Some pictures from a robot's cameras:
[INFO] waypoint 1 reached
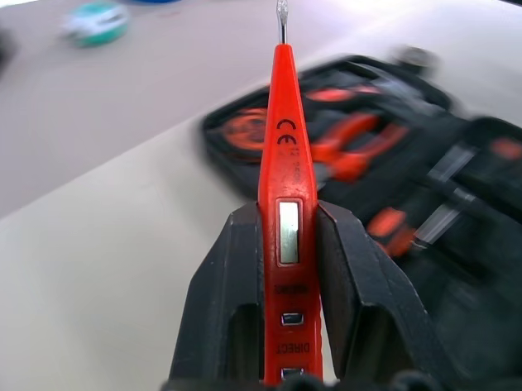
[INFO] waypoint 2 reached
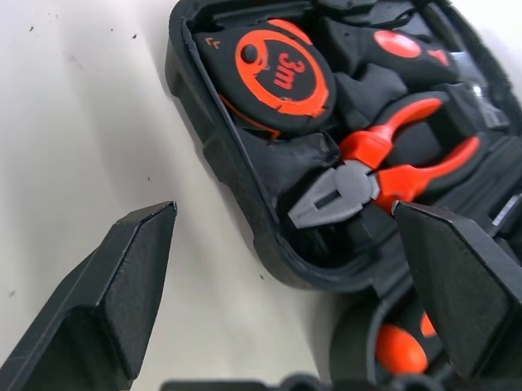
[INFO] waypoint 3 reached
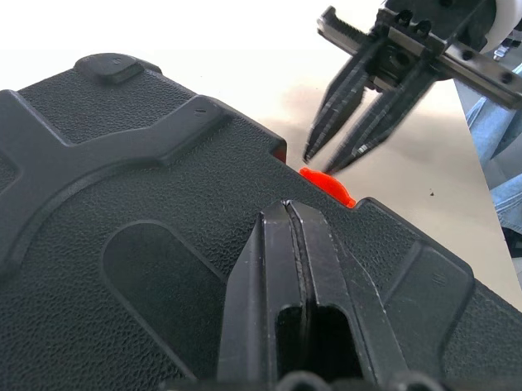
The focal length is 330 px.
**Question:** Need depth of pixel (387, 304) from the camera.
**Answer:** 3.8 inches

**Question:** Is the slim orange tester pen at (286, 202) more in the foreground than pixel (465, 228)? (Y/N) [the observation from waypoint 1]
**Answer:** Y

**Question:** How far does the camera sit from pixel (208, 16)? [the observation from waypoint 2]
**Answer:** 6.0 inches

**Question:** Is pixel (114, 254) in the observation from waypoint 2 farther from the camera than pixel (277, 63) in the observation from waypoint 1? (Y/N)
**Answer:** N

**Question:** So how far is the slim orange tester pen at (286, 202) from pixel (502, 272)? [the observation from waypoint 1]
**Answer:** 8.0 inches

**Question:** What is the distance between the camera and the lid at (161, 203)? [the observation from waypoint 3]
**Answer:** 4.2 inches

